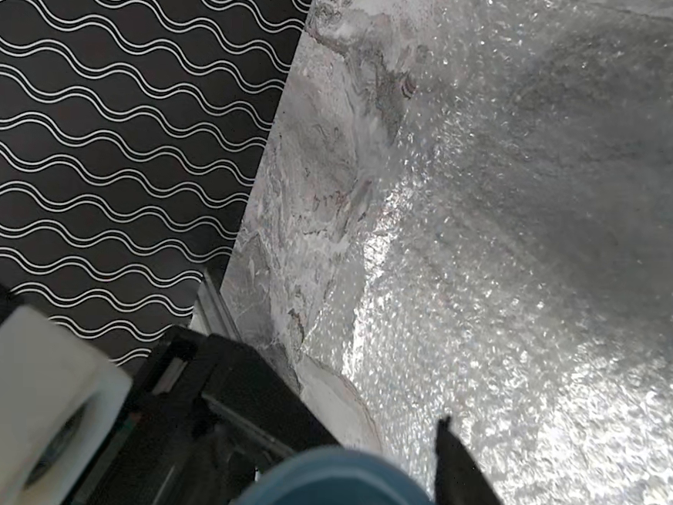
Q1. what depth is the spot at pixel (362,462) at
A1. Its depth is about 7.9 centimeters.

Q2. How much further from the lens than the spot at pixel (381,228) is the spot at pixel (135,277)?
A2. The spot at pixel (135,277) is 33.4 centimeters farther back.

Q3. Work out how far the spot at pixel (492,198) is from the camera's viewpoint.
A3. It's 33.9 centimeters away.

